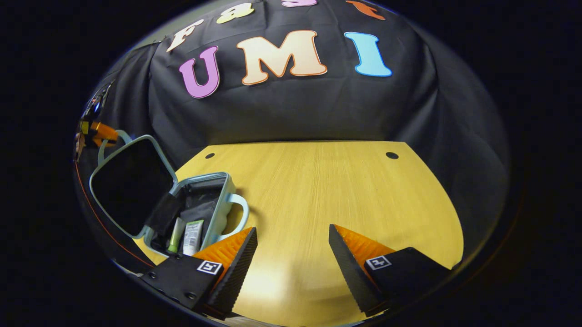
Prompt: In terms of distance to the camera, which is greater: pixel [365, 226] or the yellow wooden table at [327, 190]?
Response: yellow wooden table at [327, 190]

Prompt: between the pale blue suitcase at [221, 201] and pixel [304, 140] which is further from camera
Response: pixel [304, 140]

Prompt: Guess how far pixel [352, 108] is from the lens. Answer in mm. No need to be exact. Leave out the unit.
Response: 545

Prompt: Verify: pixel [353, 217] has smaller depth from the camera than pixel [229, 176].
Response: Yes

